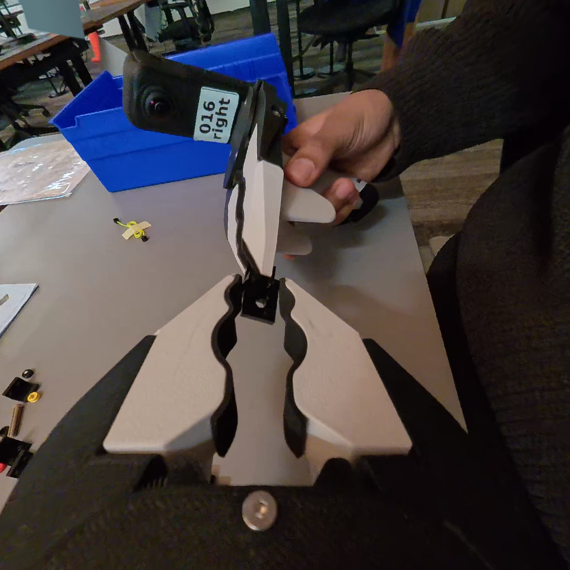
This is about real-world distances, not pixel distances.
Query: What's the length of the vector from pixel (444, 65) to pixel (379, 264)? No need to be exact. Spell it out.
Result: six inches
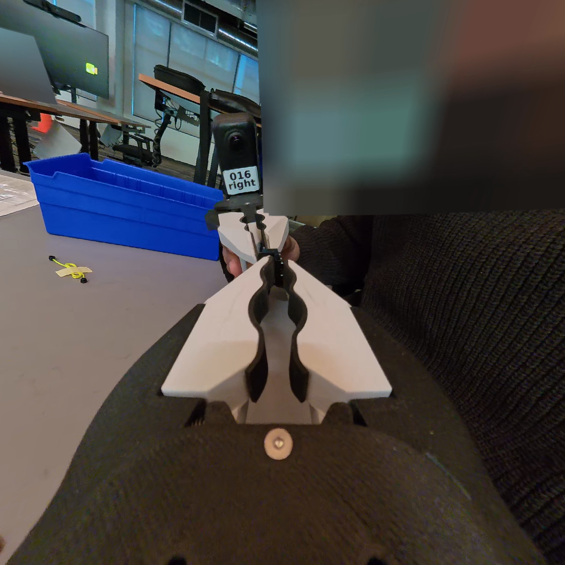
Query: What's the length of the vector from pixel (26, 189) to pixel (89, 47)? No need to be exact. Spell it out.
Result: two hundred thirty-nine inches
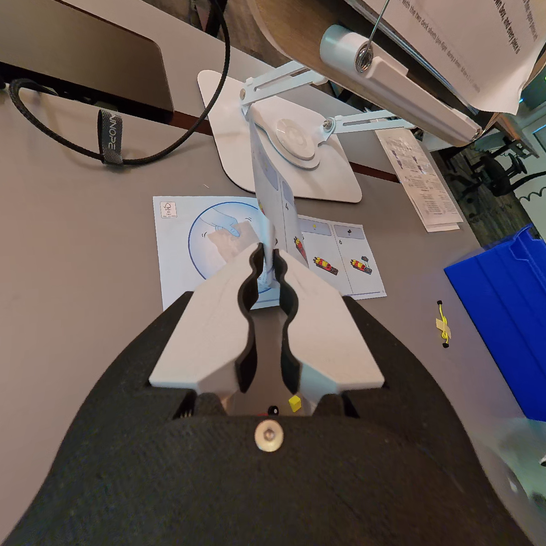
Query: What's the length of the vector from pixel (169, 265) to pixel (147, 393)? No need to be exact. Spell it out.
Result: five inches
